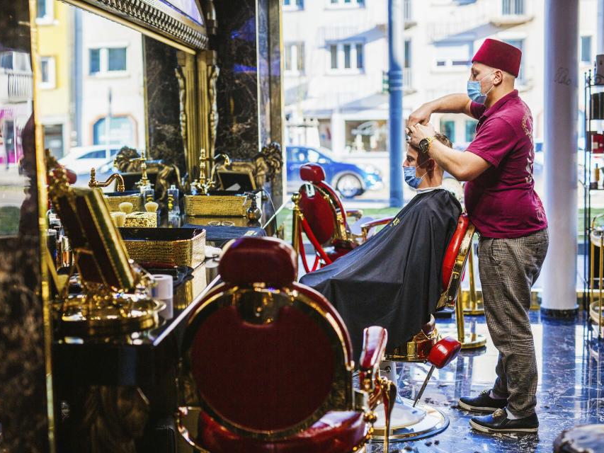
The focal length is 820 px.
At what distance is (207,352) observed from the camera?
6.51 ft

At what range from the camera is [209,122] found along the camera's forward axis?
206 inches

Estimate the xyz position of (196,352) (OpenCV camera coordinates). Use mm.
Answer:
(-257, 306, 1995)

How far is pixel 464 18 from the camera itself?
6316 millimetres

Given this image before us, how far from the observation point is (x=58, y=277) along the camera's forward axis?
2303 millimetres

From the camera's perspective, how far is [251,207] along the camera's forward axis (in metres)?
4.44

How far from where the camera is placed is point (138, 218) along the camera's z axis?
134 inches

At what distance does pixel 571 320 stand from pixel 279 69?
2740 millimetres

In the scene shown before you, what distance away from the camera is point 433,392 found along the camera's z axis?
12.7 feet

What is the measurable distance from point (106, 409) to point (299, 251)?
9.14 ft

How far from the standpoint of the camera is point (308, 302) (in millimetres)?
1894

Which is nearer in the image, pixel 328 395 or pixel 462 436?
pixel 328 395

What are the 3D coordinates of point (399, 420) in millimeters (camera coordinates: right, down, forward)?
(407, 813, 3437)

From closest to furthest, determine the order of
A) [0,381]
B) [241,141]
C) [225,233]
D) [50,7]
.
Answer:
[0,381]
[50,7]
[225,233]
[241,141]

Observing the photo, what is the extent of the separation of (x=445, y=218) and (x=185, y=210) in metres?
1.74

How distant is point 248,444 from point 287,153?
466 cm

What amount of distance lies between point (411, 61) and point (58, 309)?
4.88 meters

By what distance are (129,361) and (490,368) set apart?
270 centimetres

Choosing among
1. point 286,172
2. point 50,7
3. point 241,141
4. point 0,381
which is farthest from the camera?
point 286,172

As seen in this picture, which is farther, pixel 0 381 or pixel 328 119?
pixel 328 119

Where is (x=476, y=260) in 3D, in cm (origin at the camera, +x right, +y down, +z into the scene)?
(145, 29, 683)

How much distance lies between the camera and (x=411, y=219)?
332 cm

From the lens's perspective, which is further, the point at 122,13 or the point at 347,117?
the point at 347,117
